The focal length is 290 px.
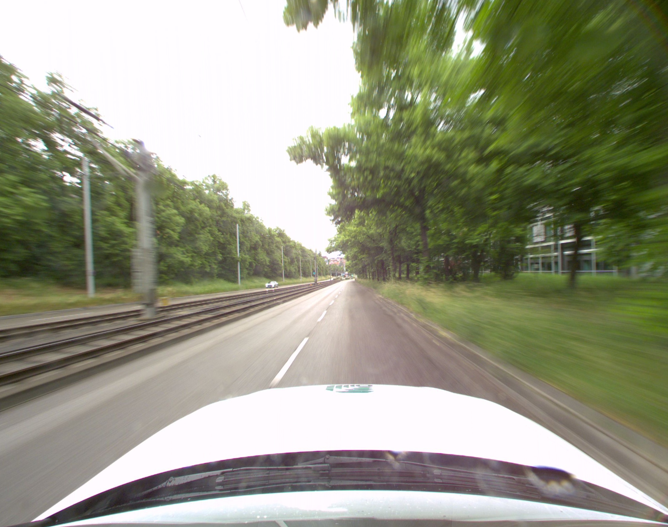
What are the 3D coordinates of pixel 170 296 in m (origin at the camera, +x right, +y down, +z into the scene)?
(-6.91, 1.38, 12.38)

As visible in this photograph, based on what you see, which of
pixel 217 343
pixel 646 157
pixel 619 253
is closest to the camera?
pixel 646 157

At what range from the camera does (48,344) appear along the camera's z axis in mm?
7467

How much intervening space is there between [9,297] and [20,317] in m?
3.48

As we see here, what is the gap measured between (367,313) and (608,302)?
27.9 ft

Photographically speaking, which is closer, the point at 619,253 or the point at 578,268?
the point at 619,253

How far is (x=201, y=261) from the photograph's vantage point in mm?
41637

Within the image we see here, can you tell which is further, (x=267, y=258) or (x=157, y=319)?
(x=267, y=258)

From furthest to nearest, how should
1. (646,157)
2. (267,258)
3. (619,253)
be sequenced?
(267,258) → (619,253) → (646,157)

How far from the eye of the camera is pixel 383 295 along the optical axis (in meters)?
20.2

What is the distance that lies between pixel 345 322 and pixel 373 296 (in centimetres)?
1248

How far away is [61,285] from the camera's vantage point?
75.2ft

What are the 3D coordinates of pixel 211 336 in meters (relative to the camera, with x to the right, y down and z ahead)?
(-3.28, 1.96, 7.79)

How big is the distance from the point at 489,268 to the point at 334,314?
1927cm

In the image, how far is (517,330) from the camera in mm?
4295

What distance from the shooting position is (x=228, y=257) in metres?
49.9

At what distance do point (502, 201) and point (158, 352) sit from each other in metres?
12.8

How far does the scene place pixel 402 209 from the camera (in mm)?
13740

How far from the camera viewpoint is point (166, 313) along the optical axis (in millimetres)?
14123

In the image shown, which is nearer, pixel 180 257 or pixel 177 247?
pixel 180 257

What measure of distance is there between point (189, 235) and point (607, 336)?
143ft

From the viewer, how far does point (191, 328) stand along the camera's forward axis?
9.09m

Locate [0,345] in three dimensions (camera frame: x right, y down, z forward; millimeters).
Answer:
(-8564, 2089, 7649)
